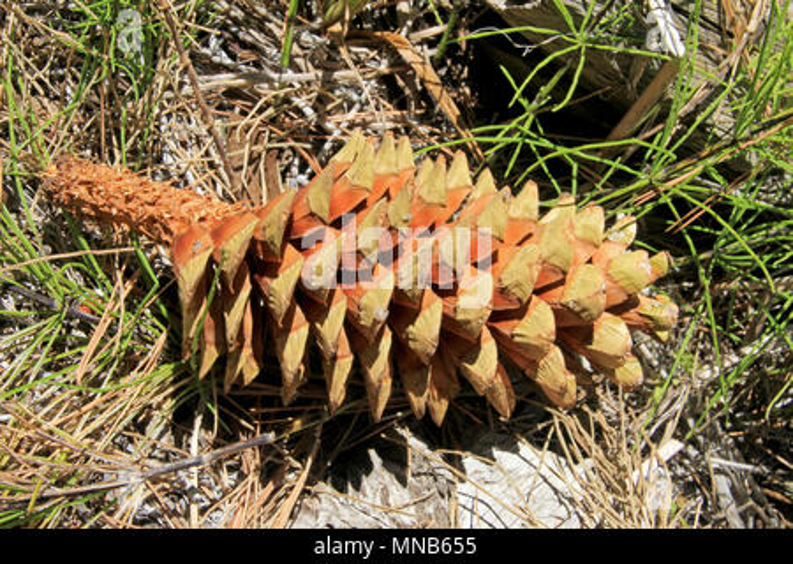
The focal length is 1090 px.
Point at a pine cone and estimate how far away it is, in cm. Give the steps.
Pixel: (393, 277)
Opposite edges: (50, 192), (674, 319)
Apparent span = √((674 - 50)² + (319 - 192)²) = 637 px
Physical span ≈ 27.5 cm
Depth = focal length · physical span / apparent span = 1090 · 27.5 / 637 = 47.1 cm
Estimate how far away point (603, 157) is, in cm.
57.9
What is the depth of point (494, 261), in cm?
47.5
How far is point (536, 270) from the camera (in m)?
0.47
